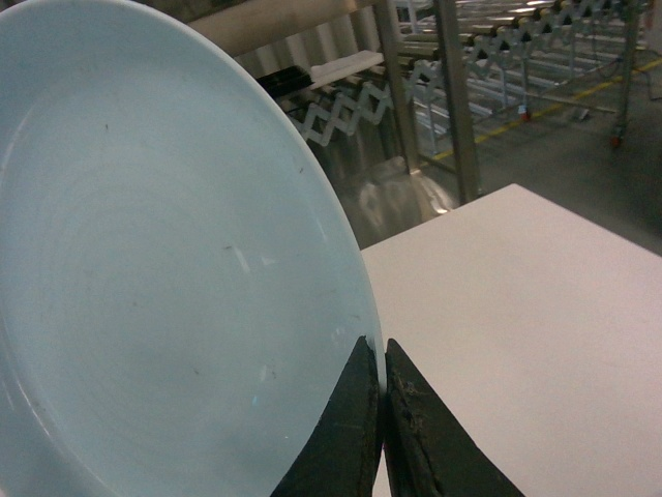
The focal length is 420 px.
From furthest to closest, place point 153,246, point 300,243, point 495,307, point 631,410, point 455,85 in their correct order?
1. point 455,85
2. point 495,307
3. point 631,410
4. point 153,246
5. point 300,243

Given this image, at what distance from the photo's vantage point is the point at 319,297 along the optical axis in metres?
0.103

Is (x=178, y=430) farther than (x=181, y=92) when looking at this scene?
Yes

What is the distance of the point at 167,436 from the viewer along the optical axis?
14.0 centimetres

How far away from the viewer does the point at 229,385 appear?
12.7 cm

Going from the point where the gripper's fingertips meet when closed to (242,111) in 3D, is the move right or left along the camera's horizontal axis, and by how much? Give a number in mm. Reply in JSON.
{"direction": "left", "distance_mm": 31}

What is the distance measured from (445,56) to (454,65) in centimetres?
3.1

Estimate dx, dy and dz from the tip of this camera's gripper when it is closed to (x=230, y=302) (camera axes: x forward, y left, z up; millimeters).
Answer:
(21, 41, 10)

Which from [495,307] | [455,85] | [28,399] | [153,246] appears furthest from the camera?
[455,85]

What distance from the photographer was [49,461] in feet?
0.507

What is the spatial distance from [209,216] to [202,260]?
13 mm

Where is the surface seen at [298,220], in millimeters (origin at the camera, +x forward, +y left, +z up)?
(99, 9, 9)

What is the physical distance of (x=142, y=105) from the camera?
11.5cm

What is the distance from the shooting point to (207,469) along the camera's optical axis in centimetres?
13.4

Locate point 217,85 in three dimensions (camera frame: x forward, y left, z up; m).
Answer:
(0.096, 0.028, 0.040)

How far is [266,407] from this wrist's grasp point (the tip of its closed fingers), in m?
0.043

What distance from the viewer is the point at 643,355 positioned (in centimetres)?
42.3

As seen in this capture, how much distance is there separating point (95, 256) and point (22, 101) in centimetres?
5.2

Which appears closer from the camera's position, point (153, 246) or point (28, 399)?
point (153, 246)

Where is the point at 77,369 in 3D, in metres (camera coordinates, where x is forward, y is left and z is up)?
(0.152, 0.096, -0.041)

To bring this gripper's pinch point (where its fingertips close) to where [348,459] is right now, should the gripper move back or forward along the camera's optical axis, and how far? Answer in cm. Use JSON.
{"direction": "back", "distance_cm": 3.6}

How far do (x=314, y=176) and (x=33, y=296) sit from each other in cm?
12.6

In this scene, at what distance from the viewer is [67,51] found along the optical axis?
0.113m

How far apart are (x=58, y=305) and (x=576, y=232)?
640 mm

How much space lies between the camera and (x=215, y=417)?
13.1 cm

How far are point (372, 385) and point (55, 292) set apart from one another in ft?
0.416

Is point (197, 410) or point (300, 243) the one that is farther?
point (197, 410)
